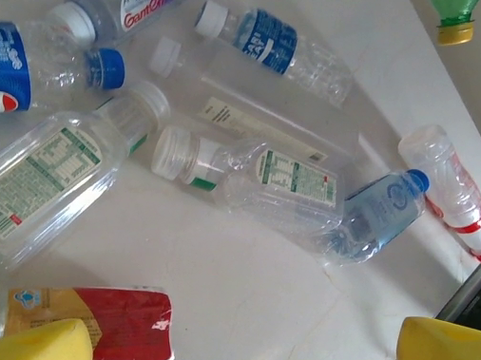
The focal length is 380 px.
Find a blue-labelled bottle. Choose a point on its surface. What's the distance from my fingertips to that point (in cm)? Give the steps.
Where the fingertips would meet: pixel (243, 338), depth ≈ 9.4 cm
Blue-labelled bottle: pixel (259, 33), depth ≈ 33.1 cm
Forward = object depth − fingertip depth = 33.1 − 9.4 = 23.7 cm
Right of the fingertips ≈ 1.8 cm
Down from the fingertips ≈ -18.2 cm
Distance = √(forward² + right² + down²) = √(23.7² + 1.8² + (-18.2)²) = 29.9 cm
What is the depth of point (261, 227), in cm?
34.8
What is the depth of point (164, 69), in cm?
30.4
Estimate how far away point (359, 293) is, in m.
0.386
